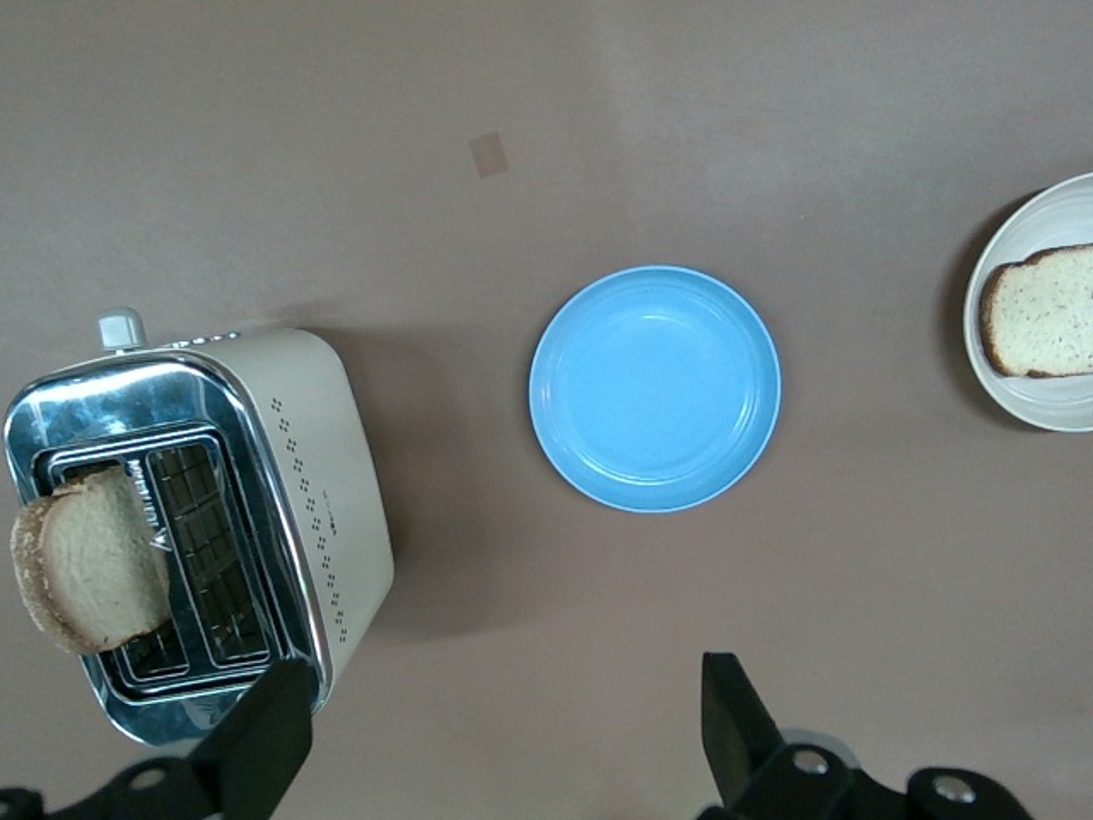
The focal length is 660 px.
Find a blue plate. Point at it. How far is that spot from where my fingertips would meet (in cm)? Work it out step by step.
Where the fingertips would meet: pixel (510, 667), depth ≈ 16.4 cm
Blue plate: pixel (654, 392), depth ≈ 54.3 cm
Forward = object depth − fingertip depth = 54.3 − 16.4 = 37.9 cm
Right of the fingertips ≈ 9.5 cm
Down from the fingertips ≈ -8.3 cm
Distance = √(forward² + right² + down²) = √(37.9² + 9.5² + (-8.3)²) = 39.9 cm
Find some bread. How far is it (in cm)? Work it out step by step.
Position in the image: (89, 564)
Opposite edges: (56, 491), (122, 643)
Size in the image = √((122 − 56)² + (643 − 491)²) = 166 px
Actual size ≈ 9.6 cm
Depth = focal length × actual size ÷ size in the image = 660 × 9.6 ÷ 166 = 38.2 cm
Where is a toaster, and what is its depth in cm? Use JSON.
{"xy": [233, 431], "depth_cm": 37.5}
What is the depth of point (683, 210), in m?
0.519
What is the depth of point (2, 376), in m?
0.556
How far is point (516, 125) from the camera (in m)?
0.508
